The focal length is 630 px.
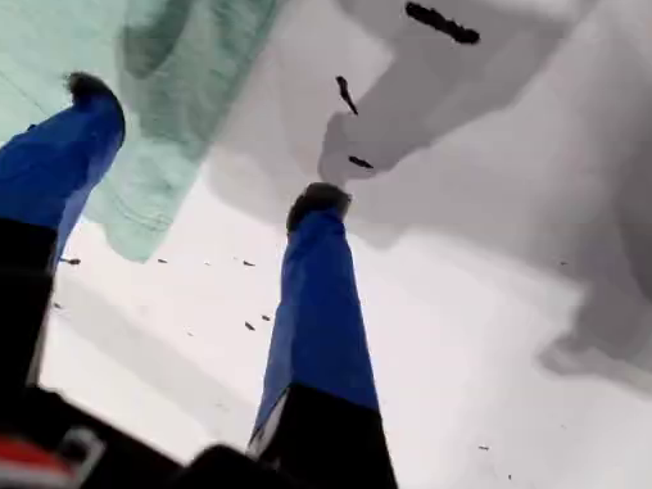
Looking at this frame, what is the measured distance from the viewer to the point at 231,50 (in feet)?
0.534

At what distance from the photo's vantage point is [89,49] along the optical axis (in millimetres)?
181

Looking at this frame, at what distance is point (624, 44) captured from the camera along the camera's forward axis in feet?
0.414

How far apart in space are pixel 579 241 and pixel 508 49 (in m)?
0.051

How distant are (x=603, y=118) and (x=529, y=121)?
0.015 m

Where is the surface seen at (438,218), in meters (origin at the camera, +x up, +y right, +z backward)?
(0.007, 0.030, -0.169)

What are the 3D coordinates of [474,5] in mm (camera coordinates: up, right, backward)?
(49, 30, -133)

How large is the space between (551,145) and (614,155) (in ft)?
0.042

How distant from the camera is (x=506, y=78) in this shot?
139mm

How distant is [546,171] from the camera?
0.148 metres

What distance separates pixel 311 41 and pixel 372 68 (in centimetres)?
1.6

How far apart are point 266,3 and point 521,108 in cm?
6.4

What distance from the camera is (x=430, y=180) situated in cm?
16.3

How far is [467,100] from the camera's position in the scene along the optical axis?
0.146m

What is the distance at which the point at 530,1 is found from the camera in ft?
0.421

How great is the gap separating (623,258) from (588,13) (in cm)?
6.0

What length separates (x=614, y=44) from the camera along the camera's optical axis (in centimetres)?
12.7

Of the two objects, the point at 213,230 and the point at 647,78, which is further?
the point at 213,230

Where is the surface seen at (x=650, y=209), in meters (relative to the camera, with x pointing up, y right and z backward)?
(0.008, 0.071, -0.144)
